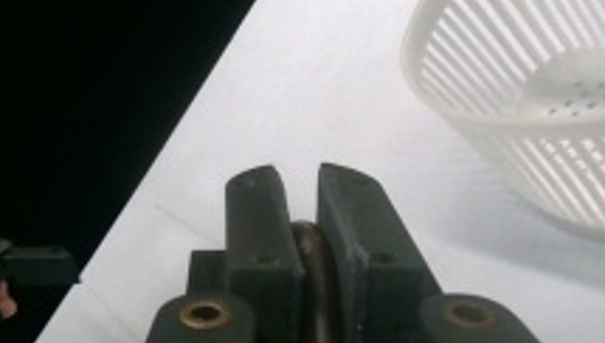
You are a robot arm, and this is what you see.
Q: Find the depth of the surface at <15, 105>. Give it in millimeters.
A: about 1057 millimeters
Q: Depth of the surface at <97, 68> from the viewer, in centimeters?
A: about 114.4 centimeters
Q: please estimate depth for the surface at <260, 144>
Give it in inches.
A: about 18.8 inches
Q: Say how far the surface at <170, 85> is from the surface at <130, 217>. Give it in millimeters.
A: about 744 millimeters
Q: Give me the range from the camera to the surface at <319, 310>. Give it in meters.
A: about 0.086 meters
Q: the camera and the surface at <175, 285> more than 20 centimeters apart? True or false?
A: true
